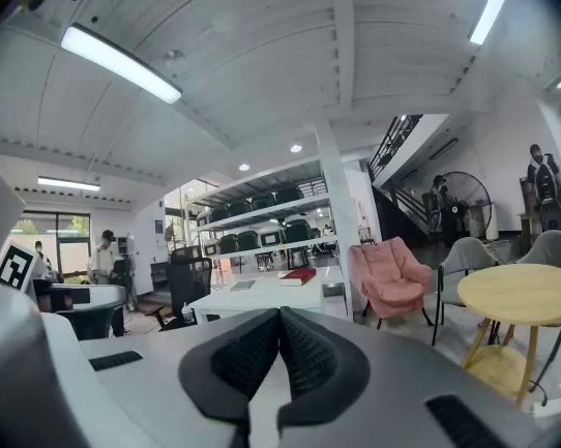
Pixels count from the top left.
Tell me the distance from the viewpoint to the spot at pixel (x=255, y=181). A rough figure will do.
203 centimetres
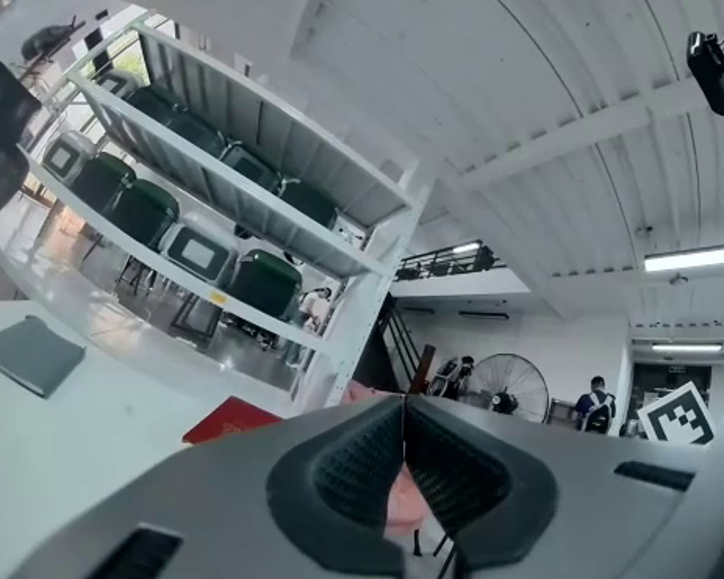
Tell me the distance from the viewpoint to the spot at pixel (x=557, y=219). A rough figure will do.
197 centimetres
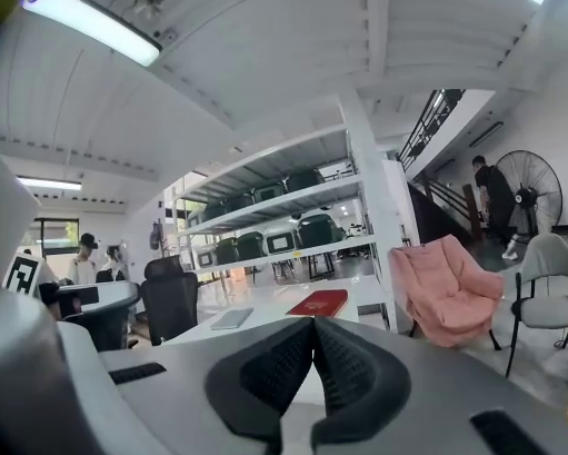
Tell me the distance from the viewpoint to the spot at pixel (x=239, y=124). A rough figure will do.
226 centimetres
